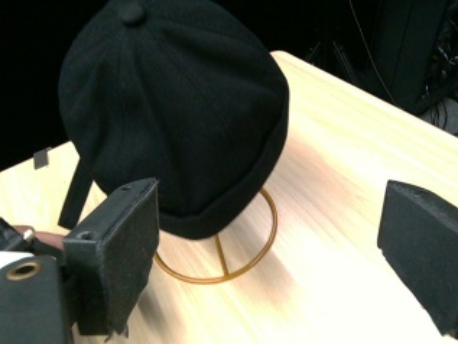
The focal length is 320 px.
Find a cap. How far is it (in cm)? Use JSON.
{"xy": [179, 101], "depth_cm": 18.8}
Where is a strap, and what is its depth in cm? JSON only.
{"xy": [78, 195], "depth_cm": 27.8}
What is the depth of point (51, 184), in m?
0.481
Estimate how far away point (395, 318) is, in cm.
28.5
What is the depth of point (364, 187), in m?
0.394
